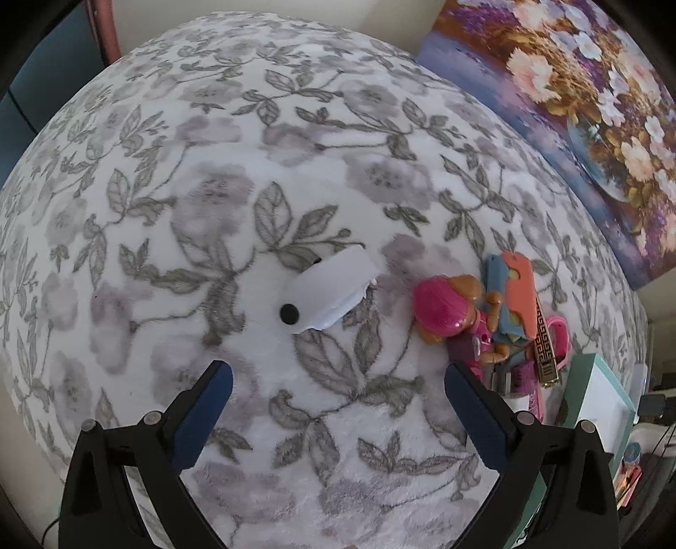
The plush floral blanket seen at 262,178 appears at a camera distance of 16.9 centimeters.
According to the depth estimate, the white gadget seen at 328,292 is 11.3 centimeters from the camera.
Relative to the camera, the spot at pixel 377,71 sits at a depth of 23.4 centimeters.
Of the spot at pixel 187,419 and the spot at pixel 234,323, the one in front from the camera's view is the spot at pixel 187,419.
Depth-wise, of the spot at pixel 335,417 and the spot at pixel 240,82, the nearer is the spot at pixel 335,417.
